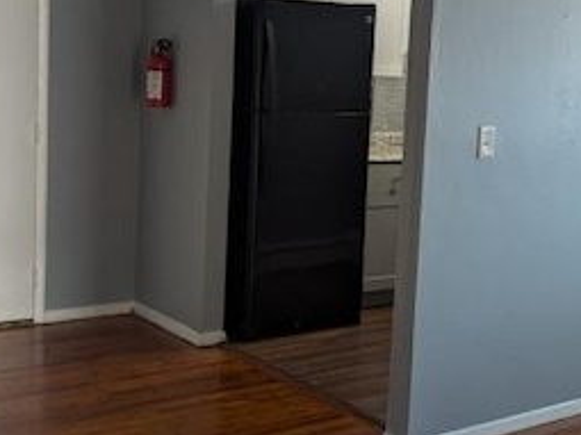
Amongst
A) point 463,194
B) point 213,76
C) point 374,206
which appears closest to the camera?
point 463,194

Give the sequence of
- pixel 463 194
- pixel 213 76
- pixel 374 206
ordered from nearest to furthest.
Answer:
pixel 463 194, pixel 213 76, pixel 374 206

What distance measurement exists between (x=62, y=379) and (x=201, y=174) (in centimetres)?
112

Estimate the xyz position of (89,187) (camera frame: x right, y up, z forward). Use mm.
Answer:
(-980, 147, 5261)

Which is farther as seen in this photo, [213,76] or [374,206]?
[374,206]

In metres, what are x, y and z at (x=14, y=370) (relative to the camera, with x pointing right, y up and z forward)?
(-1.13, -0.63, 4.47)

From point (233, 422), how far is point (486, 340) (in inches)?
38.6

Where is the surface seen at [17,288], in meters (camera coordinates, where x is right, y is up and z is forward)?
(-1.30, -0.34, 5.16)

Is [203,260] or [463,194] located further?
[203,260]

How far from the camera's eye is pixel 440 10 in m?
3.42

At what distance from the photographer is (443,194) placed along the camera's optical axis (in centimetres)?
354

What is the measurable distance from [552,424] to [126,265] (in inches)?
94.3

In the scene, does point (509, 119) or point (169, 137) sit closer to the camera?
point (509, 119)

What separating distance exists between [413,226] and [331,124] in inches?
62.7

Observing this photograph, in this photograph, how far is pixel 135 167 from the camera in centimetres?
537

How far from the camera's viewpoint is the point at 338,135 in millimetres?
5075

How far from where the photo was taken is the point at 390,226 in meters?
5.76

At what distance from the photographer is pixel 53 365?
14.9 feet

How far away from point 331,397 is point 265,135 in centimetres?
130

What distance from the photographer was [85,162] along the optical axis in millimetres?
5228

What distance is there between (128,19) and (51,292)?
1387 millimetres

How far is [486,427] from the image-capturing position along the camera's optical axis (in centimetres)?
381

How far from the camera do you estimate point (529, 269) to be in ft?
12.6
